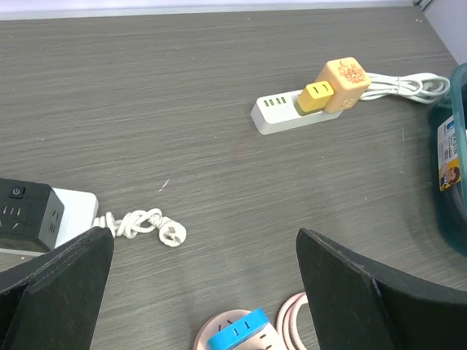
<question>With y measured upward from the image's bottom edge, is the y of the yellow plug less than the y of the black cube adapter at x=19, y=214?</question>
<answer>No</answer>
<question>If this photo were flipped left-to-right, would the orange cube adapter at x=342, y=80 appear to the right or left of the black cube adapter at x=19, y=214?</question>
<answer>Left</answer>
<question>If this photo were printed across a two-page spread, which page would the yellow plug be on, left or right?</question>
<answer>Right</answer>
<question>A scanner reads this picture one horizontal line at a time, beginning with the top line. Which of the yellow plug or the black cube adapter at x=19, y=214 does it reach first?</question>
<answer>The yellow plug</answer>
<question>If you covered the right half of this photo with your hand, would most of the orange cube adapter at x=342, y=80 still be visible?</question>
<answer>No</answer>
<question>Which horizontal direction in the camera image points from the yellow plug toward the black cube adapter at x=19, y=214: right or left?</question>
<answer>Left</answer>
